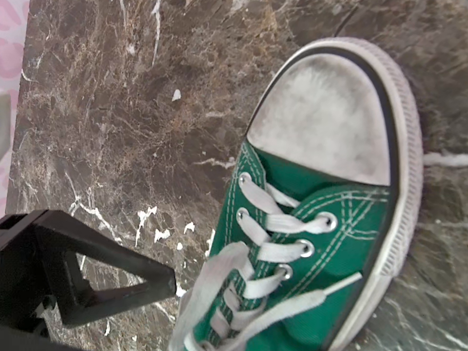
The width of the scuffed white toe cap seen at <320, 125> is 0.058 meters.
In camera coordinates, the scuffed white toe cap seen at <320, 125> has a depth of 0.147 meters.
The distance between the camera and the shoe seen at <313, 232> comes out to 0.152 meters.
